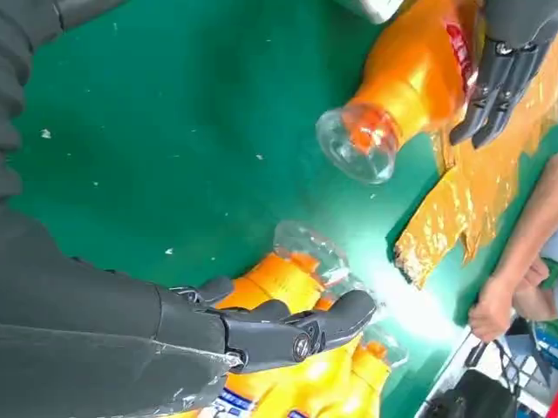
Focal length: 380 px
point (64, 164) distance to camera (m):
0.185
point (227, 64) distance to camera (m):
0.223
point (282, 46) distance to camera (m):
0.243
